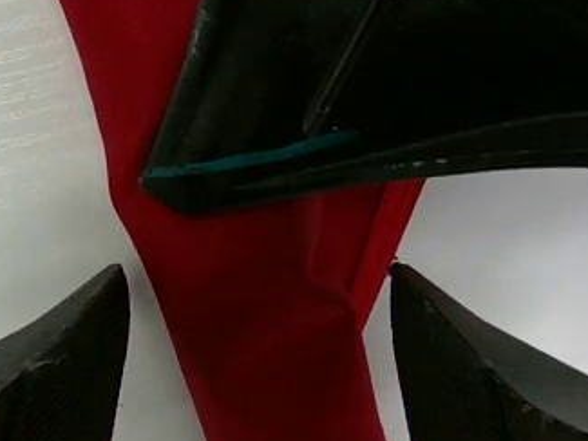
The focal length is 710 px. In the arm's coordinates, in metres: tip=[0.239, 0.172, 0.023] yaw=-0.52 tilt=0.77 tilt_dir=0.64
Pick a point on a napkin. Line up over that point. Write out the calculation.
Napkin: at (268, 376)
Where the gripper would land: (255, 277)
Error right in the image ≈ 0.001 m
Error up in the image ≈ -0.020 m
Image right, in the arm's axes = (cos(yaw), sin(yaw)) = (cos(-0.52), sin(-0.52)) = (0.868, -0.497)
Image up, in the arm's axes = (-sin(yaw), cos(yaw)) = (0.497, 0.868)
Move = error right × image right + error up × image up = 0.001 × (0.868, -0.497) + (-0.020) × (0.497, 0.868) = (-0.009, -0.018) m
Target = tip + move = (0.239, 0.172) + (-0.009, -0.018) = (0.230, 0.154) m
Length of the move = √((-0.009)² + (-0.018)²) = 0.02012 m
Lined up before the move (within 0.02 m)? 0.02012 ≥ 0.02, so no
